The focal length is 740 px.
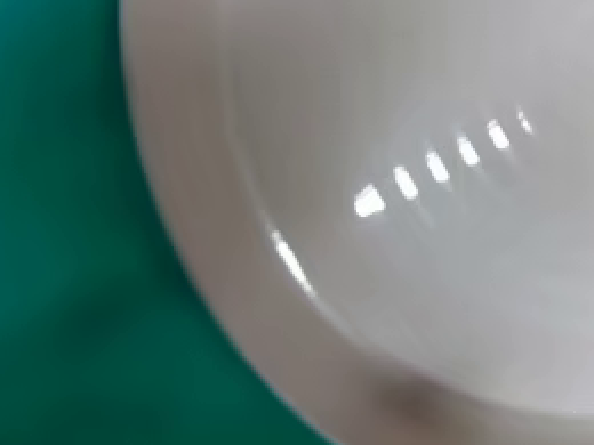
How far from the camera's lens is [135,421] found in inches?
6.00

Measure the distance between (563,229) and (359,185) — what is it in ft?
0.15

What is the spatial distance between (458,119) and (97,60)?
0.07 m

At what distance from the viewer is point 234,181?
0.14 metres

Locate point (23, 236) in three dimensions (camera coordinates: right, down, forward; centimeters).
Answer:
(-4.8, 0.3, 15.0)

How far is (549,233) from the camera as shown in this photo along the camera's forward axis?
0.15m

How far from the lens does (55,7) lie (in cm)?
14.8

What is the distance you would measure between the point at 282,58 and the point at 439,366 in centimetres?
6.7

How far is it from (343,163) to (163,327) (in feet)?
0.15

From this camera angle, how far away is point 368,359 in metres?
0.15

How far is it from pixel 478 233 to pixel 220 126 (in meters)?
0.05

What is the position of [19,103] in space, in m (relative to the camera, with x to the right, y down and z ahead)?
(-0.048, -0.021, 0.149)

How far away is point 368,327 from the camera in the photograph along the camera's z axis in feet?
0.48

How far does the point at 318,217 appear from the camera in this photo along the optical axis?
0.14 m

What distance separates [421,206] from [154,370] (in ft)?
0.20

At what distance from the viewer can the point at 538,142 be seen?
149 mm

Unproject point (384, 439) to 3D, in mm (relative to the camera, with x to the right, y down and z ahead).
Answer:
(17, 41, 139)

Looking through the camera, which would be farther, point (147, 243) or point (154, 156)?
point (147, 243)

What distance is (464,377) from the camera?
5.88 inches
